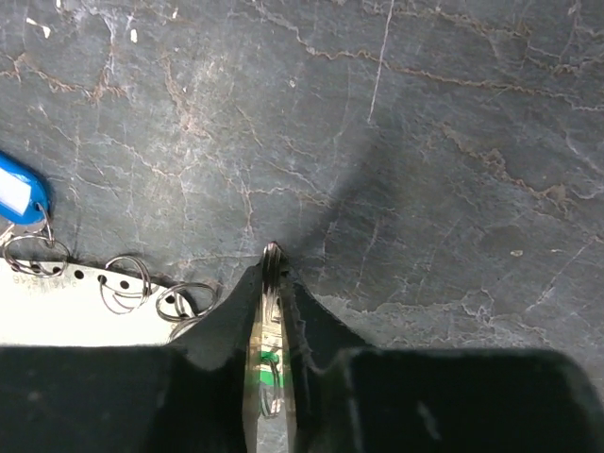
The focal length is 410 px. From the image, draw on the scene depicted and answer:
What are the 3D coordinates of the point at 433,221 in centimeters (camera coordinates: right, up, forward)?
(4.4, 0.2, 14.2)

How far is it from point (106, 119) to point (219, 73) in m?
0.045

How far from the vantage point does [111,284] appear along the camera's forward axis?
0.520 feet

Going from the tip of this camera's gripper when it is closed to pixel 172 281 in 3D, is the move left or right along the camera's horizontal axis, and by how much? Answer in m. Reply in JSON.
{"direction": "left", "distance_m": 0.040}

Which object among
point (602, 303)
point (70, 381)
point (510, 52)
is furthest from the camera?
point (602, 303)

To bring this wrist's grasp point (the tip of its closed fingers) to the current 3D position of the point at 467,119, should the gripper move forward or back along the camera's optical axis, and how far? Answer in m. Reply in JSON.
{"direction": "back", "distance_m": 0.018}

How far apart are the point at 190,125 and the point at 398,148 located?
7.0 centimetres

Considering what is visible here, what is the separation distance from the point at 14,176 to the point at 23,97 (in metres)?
0.029

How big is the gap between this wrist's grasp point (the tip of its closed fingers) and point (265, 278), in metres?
0.004

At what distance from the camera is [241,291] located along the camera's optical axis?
11.5 centimetres

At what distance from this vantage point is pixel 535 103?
5.03 inches

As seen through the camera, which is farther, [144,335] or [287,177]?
[144,335]

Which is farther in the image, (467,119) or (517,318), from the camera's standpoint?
(517,318)

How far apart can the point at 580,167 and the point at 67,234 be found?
183 mm

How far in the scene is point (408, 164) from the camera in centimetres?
13.7

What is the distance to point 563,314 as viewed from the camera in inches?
5.86

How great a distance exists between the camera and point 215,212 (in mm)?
147

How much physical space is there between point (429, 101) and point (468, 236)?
4.7 cm

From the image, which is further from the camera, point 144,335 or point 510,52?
point 144,335

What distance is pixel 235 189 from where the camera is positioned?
0.472 ft

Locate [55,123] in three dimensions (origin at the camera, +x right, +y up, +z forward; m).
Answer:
(-0.089, 0.037, 0.141)

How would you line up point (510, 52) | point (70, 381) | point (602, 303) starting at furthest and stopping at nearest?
point (602, 303) > point (510, 52) > point (70, 381)

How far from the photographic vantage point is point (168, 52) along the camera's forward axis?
13.1cm

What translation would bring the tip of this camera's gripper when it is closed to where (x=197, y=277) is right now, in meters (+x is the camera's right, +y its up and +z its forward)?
(-0.029, -0.003, 0.007)

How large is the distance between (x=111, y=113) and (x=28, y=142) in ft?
0.119

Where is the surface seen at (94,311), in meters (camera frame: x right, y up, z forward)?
(-0.086, -0.036, 0.164)

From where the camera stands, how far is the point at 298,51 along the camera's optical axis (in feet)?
0.420
